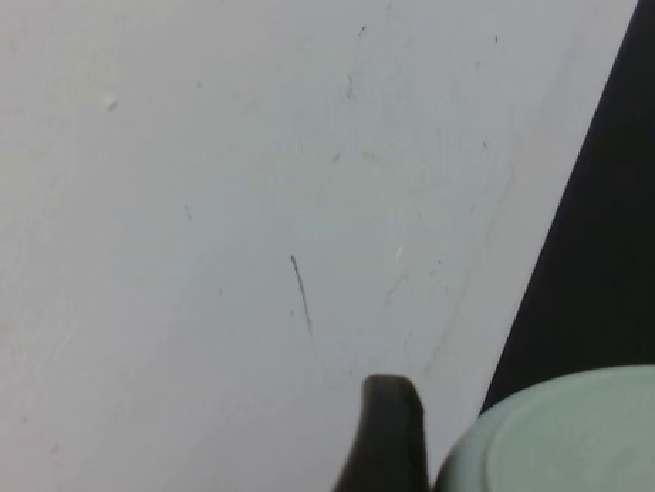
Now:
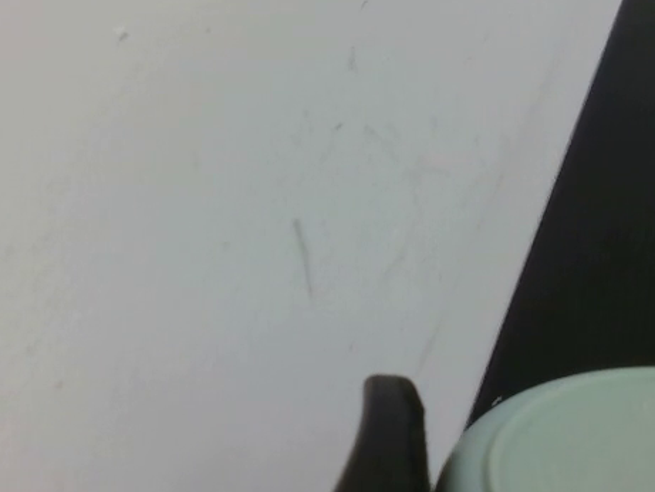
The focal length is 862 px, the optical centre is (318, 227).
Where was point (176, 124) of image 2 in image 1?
[165, 186]
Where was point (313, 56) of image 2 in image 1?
[304, 98]
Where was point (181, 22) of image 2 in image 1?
[166, 86]
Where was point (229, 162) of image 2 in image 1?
[220, 215]
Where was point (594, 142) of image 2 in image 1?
[608, 139]
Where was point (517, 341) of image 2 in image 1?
[526, 349]
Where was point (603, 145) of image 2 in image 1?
[617, 142]
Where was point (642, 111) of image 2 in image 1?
out of view
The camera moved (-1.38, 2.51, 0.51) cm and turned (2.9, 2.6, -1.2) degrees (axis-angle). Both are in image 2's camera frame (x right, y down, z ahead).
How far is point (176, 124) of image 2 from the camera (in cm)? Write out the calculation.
Same point in image 1: (165, 186)
Lens distortion: small
With the camera's turn undone = (165, 186) rotated by (-2.9, -2.6, 1.2) degrees = (125, 226)
Disparity in y = 226 − 124 = 102 px
Pixels from centre = 226 − 227 = -1 px
Depth = (focal length × move down − pixels from centre × move ahead) ÷ disparity = (862 × 2.51 − (-1) × 0.51) ÷ 102 = (2163.62 − (-0.51)) ÷ 102 = 2164.13 ÷ 102 = 21.2 cm
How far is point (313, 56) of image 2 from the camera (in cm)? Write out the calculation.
Same point in image 1: (304, 98)
Lens distortion: small
With the camera's turn undone = (304, 98) rotated by (-2.9, -2.6, 1.2) degrees = (267, 141)
Disparity in y = 141 − 56 = 85 px
Pixels from centre = 141 − 227 = -86 px
Depth = (focal length × move down − pixels from centre × move ahead) ÷ disparity = (862 × 2.51 − (-86) × 0.51) ÷ 85 = (2163.62 − (-43.86)) ÷ 85 = 2207.48 ÷ 85 = 26.0 cm
